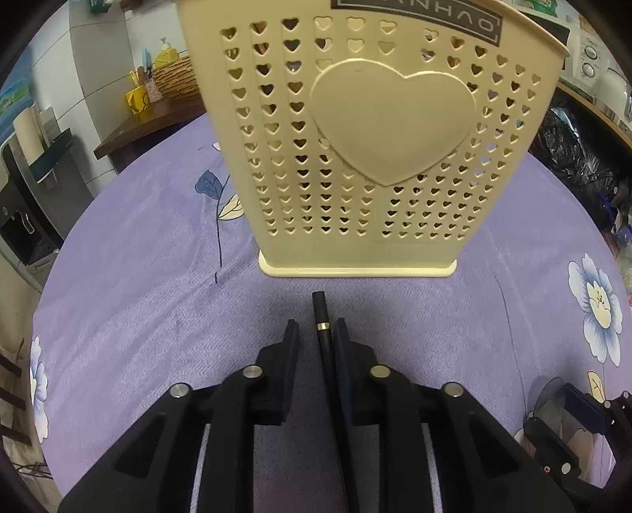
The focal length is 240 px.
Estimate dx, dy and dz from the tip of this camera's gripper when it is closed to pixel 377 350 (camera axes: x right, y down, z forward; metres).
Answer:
(0.033, 0.011, -0.009)

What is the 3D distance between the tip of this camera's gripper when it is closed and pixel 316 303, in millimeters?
14

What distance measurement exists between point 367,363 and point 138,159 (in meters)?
0.400

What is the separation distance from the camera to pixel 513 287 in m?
0.137

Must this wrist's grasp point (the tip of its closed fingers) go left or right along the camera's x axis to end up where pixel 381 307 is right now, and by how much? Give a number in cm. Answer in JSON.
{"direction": "right", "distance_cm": 3.8}

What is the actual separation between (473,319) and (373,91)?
0.138m

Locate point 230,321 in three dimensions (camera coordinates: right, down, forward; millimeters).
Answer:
(-50, 33, 131)

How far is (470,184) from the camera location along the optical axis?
0.088 m

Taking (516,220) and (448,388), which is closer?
(448,388)

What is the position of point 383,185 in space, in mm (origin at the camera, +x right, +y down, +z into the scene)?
(27, -32, 91)

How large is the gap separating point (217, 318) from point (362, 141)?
0.120 meters

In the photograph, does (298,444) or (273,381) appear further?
(298,444)

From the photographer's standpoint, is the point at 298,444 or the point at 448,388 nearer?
the point at 448,388

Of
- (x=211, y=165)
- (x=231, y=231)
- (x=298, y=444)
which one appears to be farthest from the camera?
(x=211, y=165)

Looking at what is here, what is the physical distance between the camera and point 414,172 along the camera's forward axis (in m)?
0.083

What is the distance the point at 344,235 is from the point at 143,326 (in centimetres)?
14.0

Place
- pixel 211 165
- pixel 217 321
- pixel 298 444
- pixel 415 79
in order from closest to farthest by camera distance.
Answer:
pixel 415 79 → pixel 298 444 → pixel 217 321 → pixel 211 165

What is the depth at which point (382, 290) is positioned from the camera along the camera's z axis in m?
0.142

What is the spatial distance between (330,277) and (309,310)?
0.025 metres

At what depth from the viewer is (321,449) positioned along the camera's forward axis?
0.093 meters

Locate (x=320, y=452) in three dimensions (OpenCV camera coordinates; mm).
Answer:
(2, 91, 92)

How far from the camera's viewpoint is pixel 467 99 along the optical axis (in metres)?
0.053

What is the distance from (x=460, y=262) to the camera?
5.97 inches

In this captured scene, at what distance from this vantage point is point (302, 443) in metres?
0.095

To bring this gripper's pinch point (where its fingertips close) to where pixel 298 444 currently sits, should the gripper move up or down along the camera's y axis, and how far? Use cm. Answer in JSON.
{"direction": "down", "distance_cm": 5.3}

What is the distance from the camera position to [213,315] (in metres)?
0.133

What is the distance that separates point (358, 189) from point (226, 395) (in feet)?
0.290
